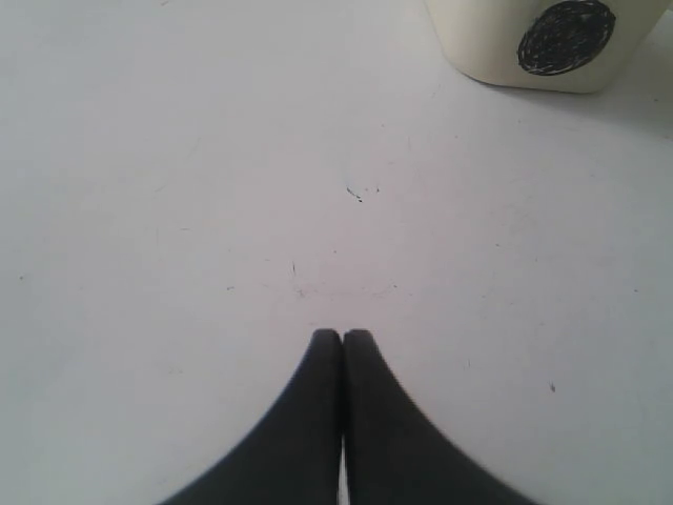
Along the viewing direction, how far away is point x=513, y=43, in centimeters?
approx. 43.2 centimeters
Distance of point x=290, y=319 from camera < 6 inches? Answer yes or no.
no
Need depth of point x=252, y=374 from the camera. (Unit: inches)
approx. 9.7 inches
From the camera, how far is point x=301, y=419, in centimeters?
approx. 7.9 centimeters
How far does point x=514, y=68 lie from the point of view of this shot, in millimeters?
approx. 447 millimeters
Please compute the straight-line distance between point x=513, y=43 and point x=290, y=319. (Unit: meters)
approx. 0.308 meters
